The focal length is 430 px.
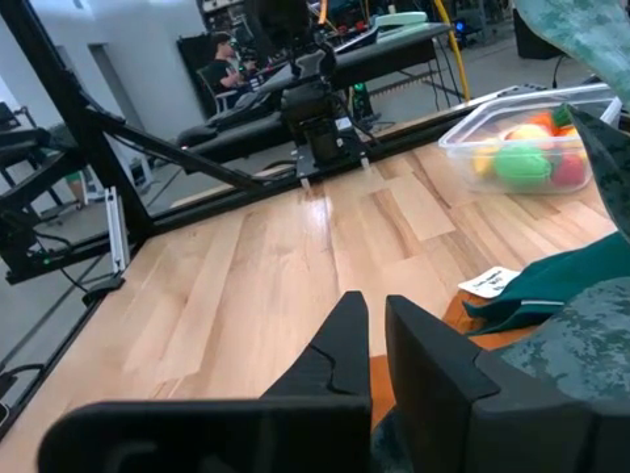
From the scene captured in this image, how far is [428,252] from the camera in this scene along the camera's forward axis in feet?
1.405

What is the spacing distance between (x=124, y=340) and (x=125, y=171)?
358 millimetres

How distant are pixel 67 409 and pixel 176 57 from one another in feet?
18.087

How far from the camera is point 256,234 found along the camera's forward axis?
2.060ft

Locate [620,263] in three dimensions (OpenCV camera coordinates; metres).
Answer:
(0.196, 0.017, 0.265)

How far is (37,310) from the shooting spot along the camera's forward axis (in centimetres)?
301.7

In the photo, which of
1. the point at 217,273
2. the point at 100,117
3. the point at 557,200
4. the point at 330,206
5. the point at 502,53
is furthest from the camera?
the point at 502,53

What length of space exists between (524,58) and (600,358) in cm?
560.8

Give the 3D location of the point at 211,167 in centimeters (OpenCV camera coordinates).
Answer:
(-17.6, -11.8, 73.6)

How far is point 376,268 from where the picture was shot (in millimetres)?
436

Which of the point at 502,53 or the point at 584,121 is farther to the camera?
the point at 502,53

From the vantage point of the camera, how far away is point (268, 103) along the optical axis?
3.678ft

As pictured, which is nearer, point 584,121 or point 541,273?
point 584,121

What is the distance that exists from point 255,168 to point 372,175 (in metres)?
0.410

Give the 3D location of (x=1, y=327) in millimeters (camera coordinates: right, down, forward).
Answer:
(-2140, 624, 2938)

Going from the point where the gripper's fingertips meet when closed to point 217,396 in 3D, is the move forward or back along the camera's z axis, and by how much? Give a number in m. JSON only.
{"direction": "forward", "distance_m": 0.240}

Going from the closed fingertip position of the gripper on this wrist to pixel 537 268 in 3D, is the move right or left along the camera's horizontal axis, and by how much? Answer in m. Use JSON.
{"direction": "right", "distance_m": 0.143}

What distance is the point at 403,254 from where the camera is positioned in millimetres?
444

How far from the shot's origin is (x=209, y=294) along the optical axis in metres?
0.510

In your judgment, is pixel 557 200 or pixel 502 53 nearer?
pixel 557 200

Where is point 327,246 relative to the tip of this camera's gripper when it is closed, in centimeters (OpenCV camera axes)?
(0.2, -0.7, 40.9)

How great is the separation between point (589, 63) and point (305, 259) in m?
0.419

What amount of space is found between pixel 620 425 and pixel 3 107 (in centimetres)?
586.2

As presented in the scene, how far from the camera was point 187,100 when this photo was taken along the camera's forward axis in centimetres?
534.7

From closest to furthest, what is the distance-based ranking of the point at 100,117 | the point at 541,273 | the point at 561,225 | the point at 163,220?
1. the point at 541,273
2. the point at 561,225
3. the point at 100,117
4. the point at 163,220

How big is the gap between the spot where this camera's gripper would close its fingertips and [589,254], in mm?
238

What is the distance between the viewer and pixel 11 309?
322.4cm
